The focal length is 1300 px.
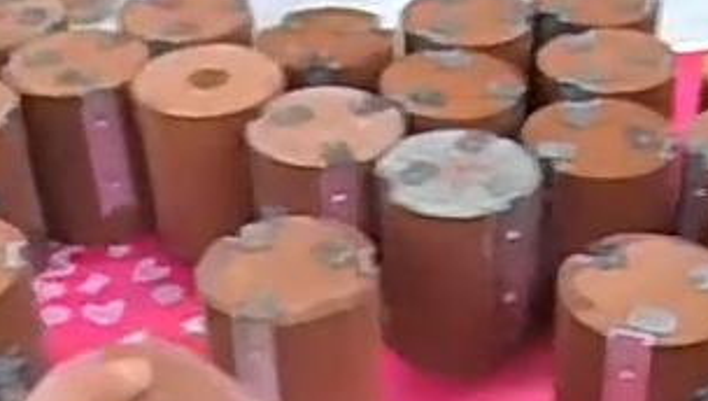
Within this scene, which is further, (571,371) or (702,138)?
(702,138)

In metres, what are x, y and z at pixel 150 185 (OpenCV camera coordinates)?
(-0.112, -0.008, 0.731)

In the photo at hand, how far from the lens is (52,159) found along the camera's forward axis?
721 mm

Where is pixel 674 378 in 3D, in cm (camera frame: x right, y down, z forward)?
(13.3, 7.4, 52.8)

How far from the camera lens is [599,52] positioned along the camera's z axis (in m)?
0.719

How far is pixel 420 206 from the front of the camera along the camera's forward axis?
1.967ft

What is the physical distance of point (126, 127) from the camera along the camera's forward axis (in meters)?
0.715

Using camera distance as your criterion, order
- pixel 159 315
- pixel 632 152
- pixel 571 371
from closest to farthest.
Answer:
pixel 571 371
pixel 632 152
pixel 159 315

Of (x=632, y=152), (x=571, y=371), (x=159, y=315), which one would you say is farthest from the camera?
(x=159, y=315)

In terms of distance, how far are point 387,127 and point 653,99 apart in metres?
0.146

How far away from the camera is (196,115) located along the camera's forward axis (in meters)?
0.671

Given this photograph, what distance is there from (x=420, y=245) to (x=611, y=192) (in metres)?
0.097

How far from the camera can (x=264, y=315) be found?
0.547 metres

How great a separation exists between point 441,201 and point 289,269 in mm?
83

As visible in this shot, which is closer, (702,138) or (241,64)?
(702,138)

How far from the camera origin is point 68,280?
0.727 meters

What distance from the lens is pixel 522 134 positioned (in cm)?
65.7

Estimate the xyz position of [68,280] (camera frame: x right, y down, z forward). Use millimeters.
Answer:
(-155, 44, 727)

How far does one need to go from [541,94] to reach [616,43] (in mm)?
55

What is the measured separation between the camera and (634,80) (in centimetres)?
69.6

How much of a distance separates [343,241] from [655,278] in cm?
13.9

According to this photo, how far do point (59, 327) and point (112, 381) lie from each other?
272 millimetres
